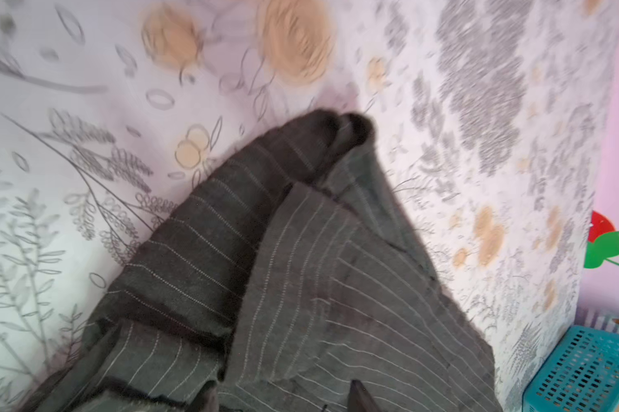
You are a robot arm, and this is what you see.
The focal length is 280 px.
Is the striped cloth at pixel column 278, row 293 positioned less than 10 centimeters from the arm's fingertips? Yes
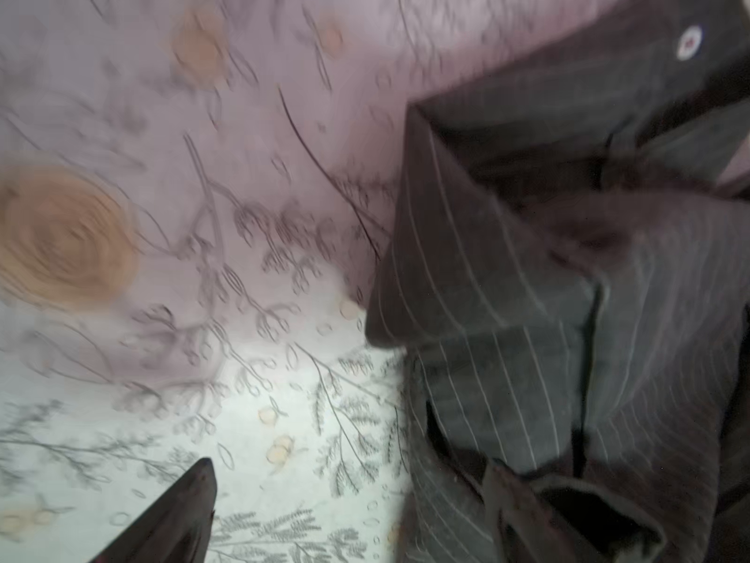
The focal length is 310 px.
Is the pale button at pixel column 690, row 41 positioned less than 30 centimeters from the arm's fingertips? Yes
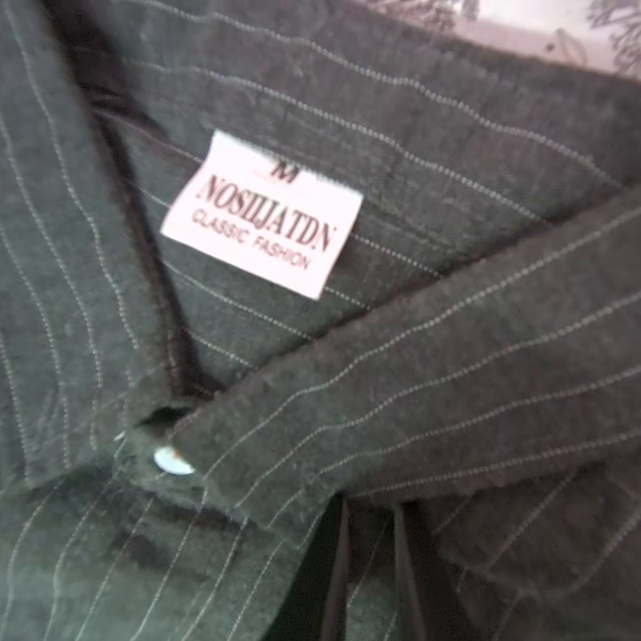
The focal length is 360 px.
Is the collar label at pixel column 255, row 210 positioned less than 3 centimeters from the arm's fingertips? No
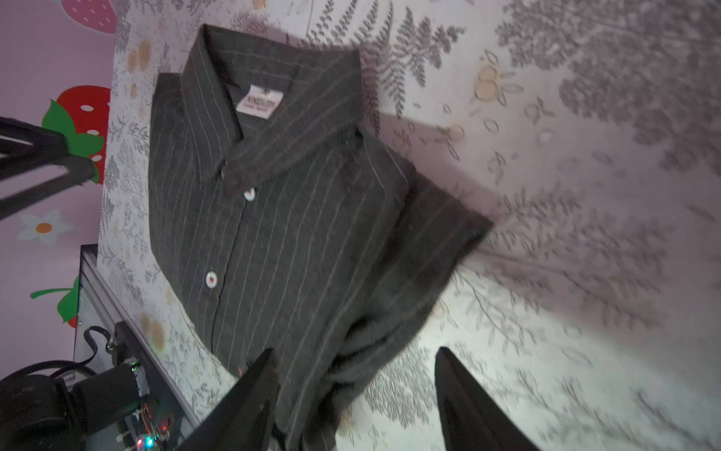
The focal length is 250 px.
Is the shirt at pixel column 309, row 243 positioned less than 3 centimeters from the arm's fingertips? No
